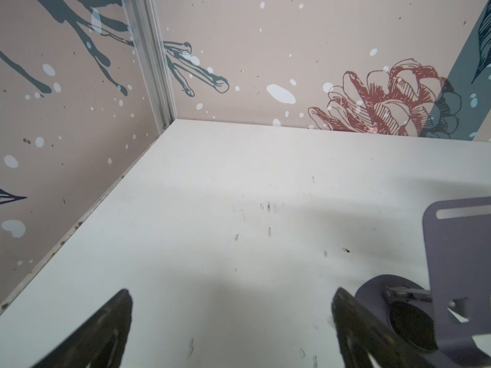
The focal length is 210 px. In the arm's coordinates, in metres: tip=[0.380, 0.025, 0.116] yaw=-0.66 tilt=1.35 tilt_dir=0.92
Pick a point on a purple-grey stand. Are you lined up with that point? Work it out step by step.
Purple-grey stand: at (475, 253)
Going straight down, the gripper lands at: (233, 362)
Gap right in the picture ≈ 0.149 m
Gap up in the picture ≈ 0.027 m
Picture right, in the arm's axes = (cos(yaw), sin(yaw)) = (cos(-0.66), sin(-0.66)) = (0.790, -0.613)
Picture up, in the arm's axes = (-sin(yaw), cos(yaw)) = (0.613, 0.790)
Move = gap right × picture right + gap up × picture up = 0.149 × (0.790, -0.613) + 0.027 × (0.613, 0.790) = (0.134, -0.070) m
Target = tip + move = (0.380, 0.025) + (0.134, -0.070) = (0.514, -0.045) m
Distance to move = √(0.134² + (-0.070)²) = 0.151 m
Lined up (within 0.02 m)? 0.151 ≥ 0.02, so no
